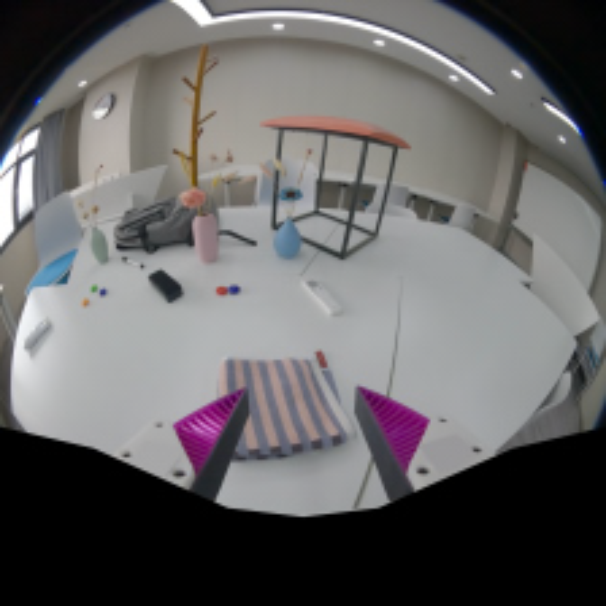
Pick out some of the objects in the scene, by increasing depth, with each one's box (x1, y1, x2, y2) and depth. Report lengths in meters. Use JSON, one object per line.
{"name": "striped cloth", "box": [219, 360, 354, 460], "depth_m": 0.365}
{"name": "black smartphone", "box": [149, 271, 184, 303], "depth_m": 0.544}
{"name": "white remote control", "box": [300, 279, 341, 317], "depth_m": 0.618}
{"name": "pink vase", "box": [192, 214, 219, 262], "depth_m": 0.629}
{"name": "gray backpack", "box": [114, 197, 197, 254], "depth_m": 0.704}
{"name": "blue vase", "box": [273, 219, 300, 260], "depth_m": 0.713}

